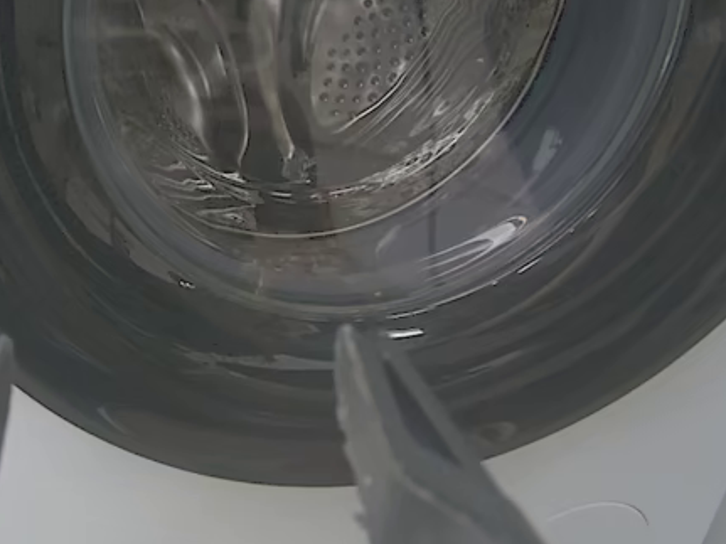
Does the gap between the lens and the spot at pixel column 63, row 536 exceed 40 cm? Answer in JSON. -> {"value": true}
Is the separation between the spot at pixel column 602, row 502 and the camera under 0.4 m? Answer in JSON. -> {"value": false}
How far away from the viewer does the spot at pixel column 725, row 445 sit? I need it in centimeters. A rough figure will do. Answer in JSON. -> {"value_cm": 66}
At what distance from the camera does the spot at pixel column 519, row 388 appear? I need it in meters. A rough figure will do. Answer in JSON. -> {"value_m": 0.51}
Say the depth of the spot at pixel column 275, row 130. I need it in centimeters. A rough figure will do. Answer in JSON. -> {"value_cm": 47}
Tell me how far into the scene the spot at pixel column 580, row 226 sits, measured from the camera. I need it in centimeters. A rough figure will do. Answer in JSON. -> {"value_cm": 50}
